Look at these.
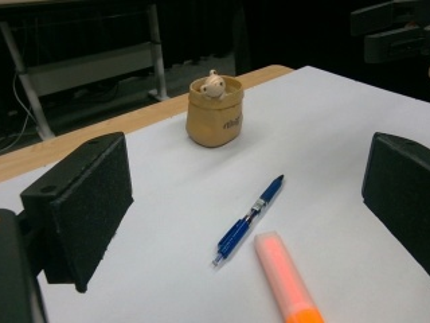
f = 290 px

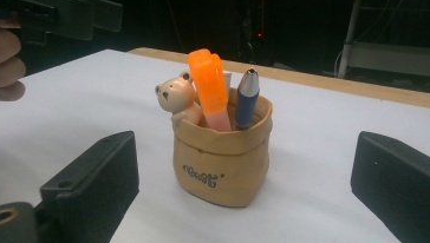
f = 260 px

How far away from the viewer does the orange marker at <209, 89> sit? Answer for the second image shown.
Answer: Close to 16.3 centimetres.
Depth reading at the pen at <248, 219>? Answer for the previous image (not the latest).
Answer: Looks like 30.1 centimetres.
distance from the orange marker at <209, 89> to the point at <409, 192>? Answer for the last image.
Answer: Approximately 11.7 centimetres.
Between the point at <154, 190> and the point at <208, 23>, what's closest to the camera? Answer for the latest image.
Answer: It's the point at <154, 190>.
